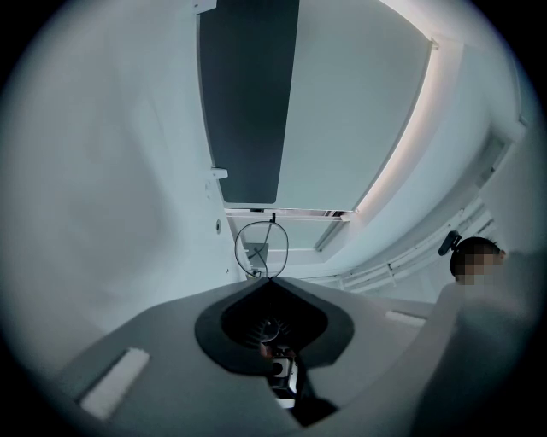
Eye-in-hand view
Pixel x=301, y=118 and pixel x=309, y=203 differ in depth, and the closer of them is pixel x=301, y=118.
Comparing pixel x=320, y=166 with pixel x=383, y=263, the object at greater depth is pixel x=383, y=263.
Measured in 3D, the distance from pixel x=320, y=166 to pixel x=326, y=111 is 27.5 centimeters.
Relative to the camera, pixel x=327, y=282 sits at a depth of 232.4 centimeters.
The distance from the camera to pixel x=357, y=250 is 123.5 centimeters.
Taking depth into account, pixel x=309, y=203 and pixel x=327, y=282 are 222.4 centimeters apart.
